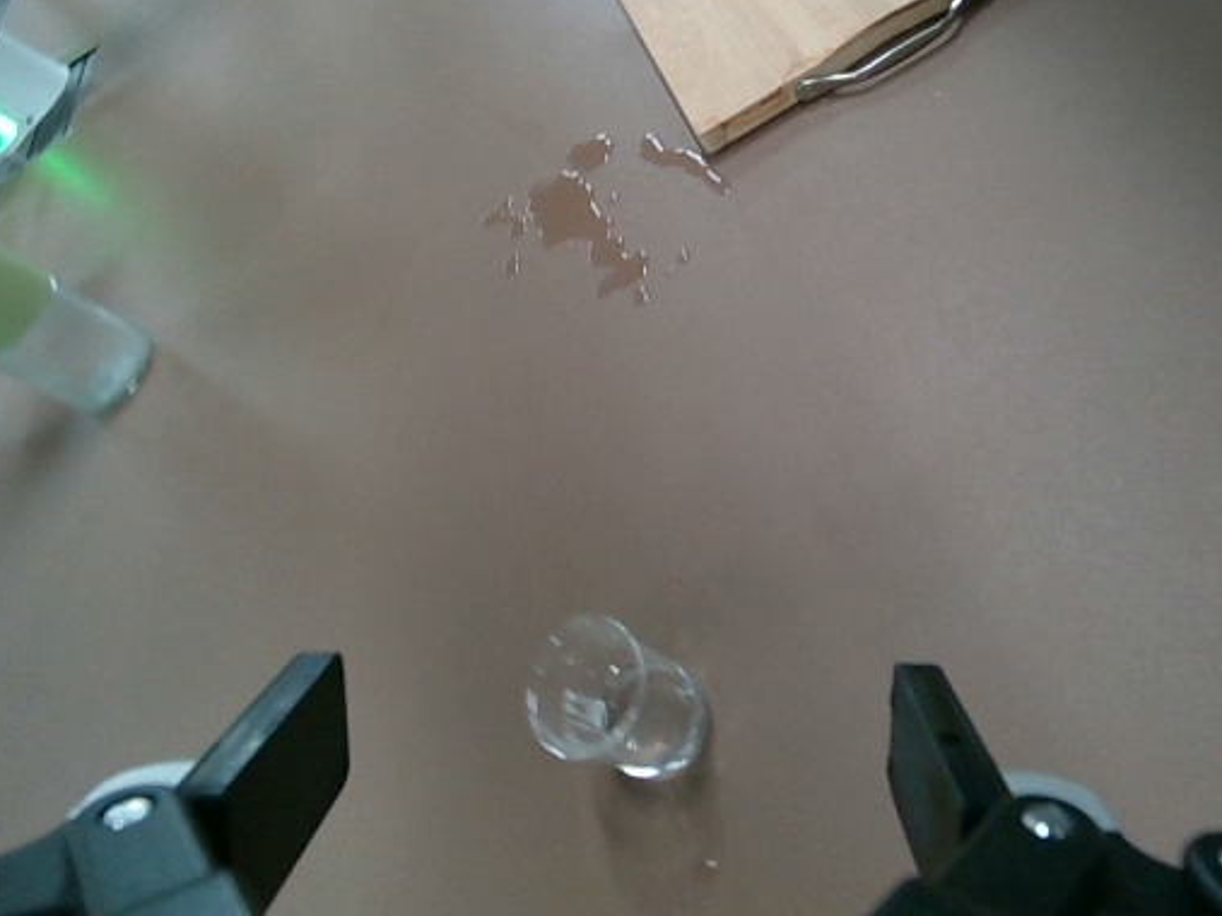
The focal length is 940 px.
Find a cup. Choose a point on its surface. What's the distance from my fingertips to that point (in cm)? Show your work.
Where the fingertips would meet: at (626, 681), depth: about 16.4 cm
Cup: at (615, 705), depth: about 37.1 cm
Forward = object depth - fingertip depth = 37.1 - 16.4 = 20.7 cm
Right of the fingertips: about -1.8 cm
Down from the fingertips: about 8.5 cm
Distance = sqrt(forward^2 + right^2 + down^2) = sqrt(20.7^2 + (-1.8)^2 + 8.5^2) = 22.4 cm
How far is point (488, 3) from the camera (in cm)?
76.1
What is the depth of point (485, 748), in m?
0.400
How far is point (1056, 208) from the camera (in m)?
0.416
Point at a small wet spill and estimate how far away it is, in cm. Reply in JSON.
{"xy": [562, 206], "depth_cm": 57.5}
